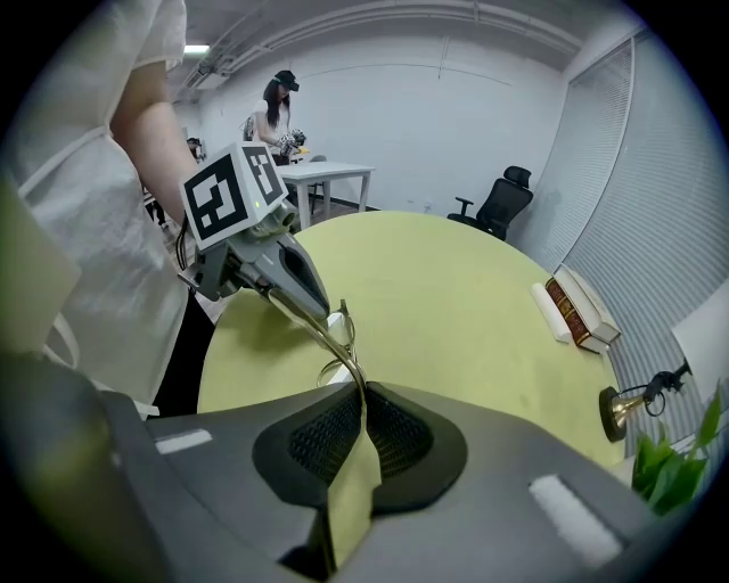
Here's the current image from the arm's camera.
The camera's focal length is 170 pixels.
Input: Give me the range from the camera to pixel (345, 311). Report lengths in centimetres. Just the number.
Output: 24.5
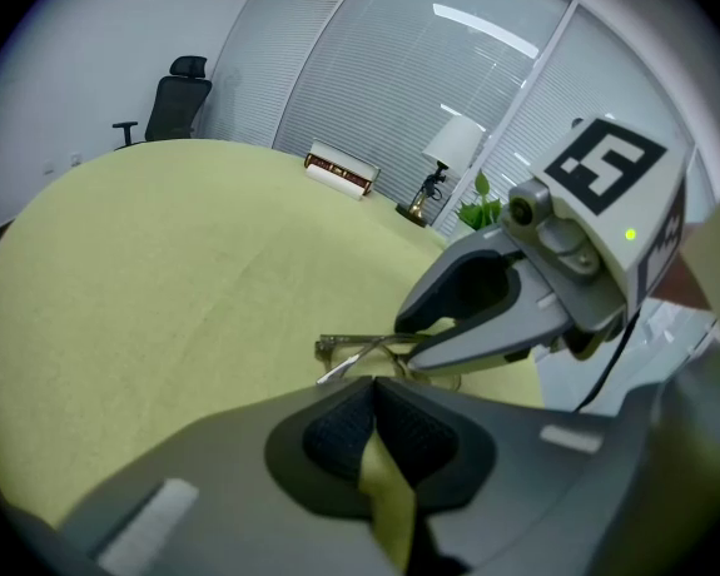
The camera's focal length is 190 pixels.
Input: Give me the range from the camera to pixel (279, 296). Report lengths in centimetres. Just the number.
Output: 14.7
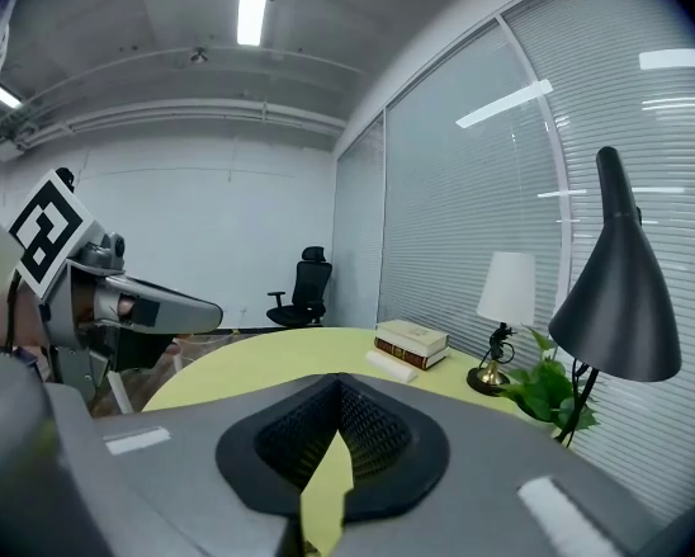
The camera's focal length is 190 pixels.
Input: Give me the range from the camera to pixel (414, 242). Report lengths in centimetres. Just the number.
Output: 111.4
